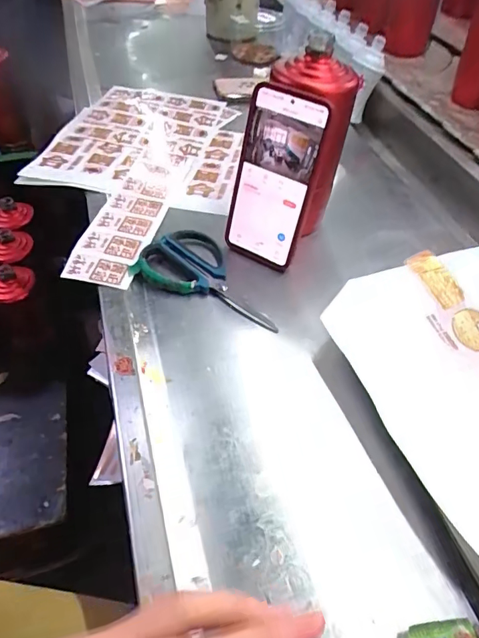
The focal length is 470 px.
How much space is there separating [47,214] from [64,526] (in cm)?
63.0

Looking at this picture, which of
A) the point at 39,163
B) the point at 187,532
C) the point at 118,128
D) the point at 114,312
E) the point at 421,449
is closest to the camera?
the point at 187,532

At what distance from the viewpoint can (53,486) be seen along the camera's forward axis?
0.73m

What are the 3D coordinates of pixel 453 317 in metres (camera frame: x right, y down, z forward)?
(0.199, -0.001, 0.438)

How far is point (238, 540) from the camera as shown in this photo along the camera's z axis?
319 millimetres

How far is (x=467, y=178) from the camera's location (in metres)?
0.65

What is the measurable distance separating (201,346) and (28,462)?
492mm

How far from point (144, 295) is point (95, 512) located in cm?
41.9

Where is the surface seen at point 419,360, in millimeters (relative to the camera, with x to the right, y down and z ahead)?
(158, 37, 413)

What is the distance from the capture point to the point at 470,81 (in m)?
0.75

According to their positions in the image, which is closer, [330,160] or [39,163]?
[330,160]

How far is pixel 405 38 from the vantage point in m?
0.90

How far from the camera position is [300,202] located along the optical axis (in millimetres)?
461

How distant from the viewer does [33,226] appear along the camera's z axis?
3.324 feet

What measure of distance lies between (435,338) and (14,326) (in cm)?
73.5

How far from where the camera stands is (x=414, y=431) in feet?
1.26

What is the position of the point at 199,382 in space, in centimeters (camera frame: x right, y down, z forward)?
(-3.4, 5.4, 40.1)

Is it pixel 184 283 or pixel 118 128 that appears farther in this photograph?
pixel 118 128

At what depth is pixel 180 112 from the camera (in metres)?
0.76

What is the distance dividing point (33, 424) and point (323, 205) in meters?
0.59

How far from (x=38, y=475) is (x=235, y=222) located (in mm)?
531

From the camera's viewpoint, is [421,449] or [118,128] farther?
[118,128]

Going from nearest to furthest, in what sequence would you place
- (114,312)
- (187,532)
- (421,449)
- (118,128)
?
1. (187,532)
2. (421,449)
3. (114,312)
4. (118,128)
